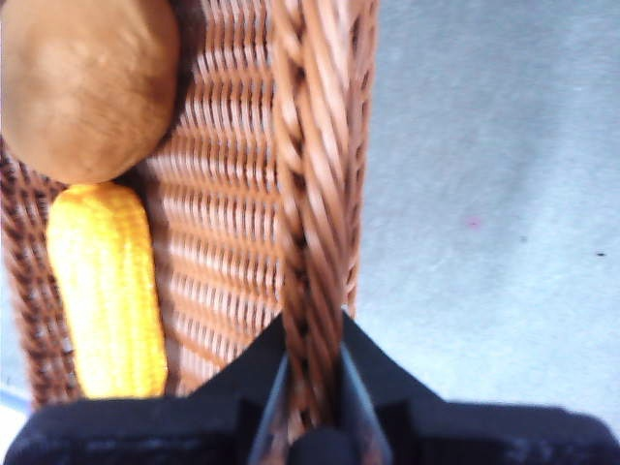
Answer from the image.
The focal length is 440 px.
Which is the far one, the potato located at column 88, row 87 or the corn located at column 108, row 292?
A. the corn
B. the potato
Answer:
A
Hey, which is nearer the camera, point column 536, row 262 or point column 206, row 205?
A. point column 206, row 205
B. point column 536, row 262
Answer:
A
What distance is point column 434, row 243 from the camera at?
A. 34.3 centimeters
B. 56.8 centimeters
C. 94.1 centimeters
D. 20.7 centimeters
Answer:
A
Estimate the camera's range to point column 212, row 220.
A. 11.0 centimeters
B. 19.0 centimeters
Answer:
B
How far does the camera sit from point column 240, row 251?
A. 37.3 centimeters
B. 156.9 centimeters
C. 18.2 centimeters
D. 76.5 centimeters
Answer:
C
Distance of point column 557, row 312 from the lens?
A. 15.7 centimeters
B. 33.1 centimeters
Answer:
B
Give me the range from the camera to point column 88, row 121.
A. 10.4 centimeters
B. 16.5 centimeters
Answer:
B
